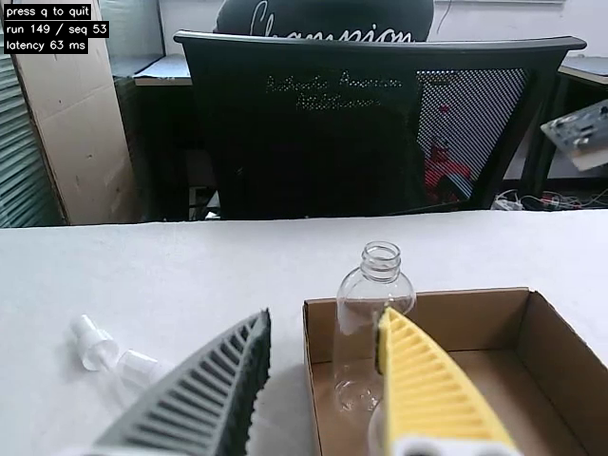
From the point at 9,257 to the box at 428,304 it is 19.6 inches.
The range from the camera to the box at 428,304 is 12.4 inches.
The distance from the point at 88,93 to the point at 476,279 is 55.3 inches.
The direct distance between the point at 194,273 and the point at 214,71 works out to 12.8 inches.
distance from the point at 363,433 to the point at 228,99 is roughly 21.1 inches
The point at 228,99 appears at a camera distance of 26.2 inches.
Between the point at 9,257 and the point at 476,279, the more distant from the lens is the point at 9,257.
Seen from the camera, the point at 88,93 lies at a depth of 55.5 inches.
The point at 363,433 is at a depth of 10.9 inches.
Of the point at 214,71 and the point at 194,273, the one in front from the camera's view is the point at 194,273.
